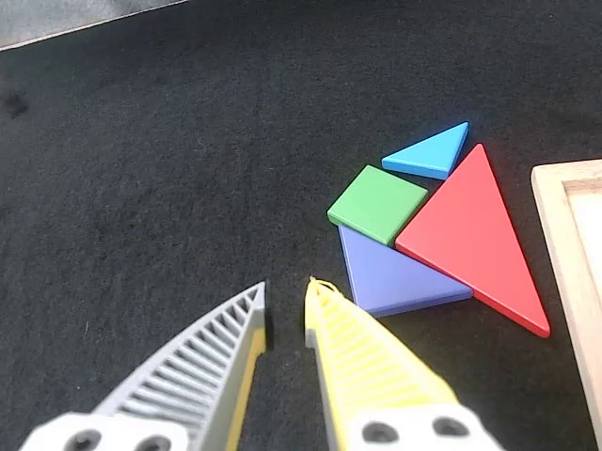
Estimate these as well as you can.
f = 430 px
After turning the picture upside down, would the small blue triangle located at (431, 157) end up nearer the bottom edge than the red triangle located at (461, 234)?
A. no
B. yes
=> B. yes
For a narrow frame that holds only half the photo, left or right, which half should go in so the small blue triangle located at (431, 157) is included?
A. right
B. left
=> A. right
